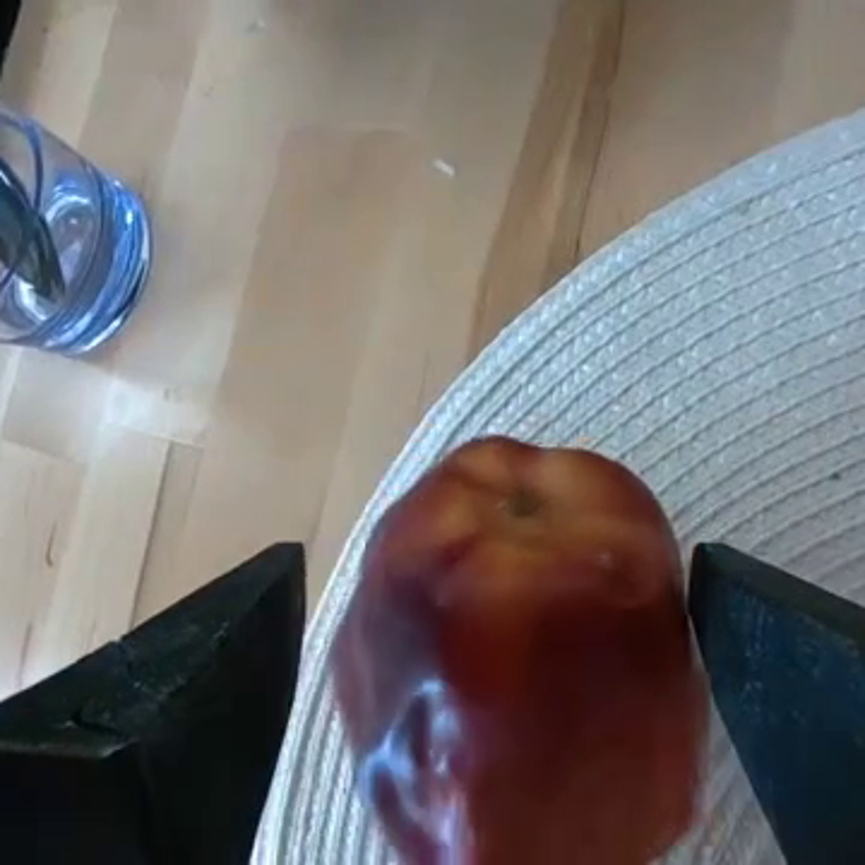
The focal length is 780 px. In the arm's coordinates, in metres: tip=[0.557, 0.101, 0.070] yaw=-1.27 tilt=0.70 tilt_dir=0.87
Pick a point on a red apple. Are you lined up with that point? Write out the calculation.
Red apple: pixel (525, 647)
Spot straight below the gripper: (501, 575)
Gap right in the image ≈ 0.005 m
Gap up in the image ≈ -0.010 m
Image right, in the arm's axes = (cos(yaw), sin(yaw)) = (cos(-1.27), sin(-1.27)) = (0.296, -0.955)
Image up, in the arm's axes = (-sin(yaw), cos(yaw)) = (0.955, 0.296)
Move = gap right × image right + gap up × image up = 0.005 × (0.296, -0.955) + (-0.010) × (0.955, 0.296) = (-0.008, -0.008) m
Goal = tip + move = (0.557, 0.101) + (-0.008, -0.008) = (0.549, 0.093) m
Distance to move = √((-0.008)² + (-0.008)²) = 0.011 m
Lined up (within 0.02 m)? 0.011 < 0.02, so yes
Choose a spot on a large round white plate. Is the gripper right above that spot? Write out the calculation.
Large round white plate: pixel (784, 289)
Spot straight below the gripper: (501, 575)
Gap right in the image ≈ 0.042 m
Gap up in the image ≈ 0.060 m
Image right, in the arm's axes = (cos(yaw), sin(yaw)) = (cos(-1.27), sin(-1.27)) = (0.296, -0.955)
Image up, in the arm's axes = (-sin(yaw), cos(yaw)) = (0.955, 0.296)
Move = gap right × image right + gap up × image up = 0.042 × (0.296, -0.955) + 0.060 × (0.955, 0.296) = (0.070, -0.022) m
Goal = tip + move = (0.557, 0.101) + (0.070, -0.022) = (0.627, 0.079) m
Distance to move = √(0.070² + (-0.022)²) = 0.073 m
Lined up (within 0.02 m)? 0.073 ≥ 0.02, so no
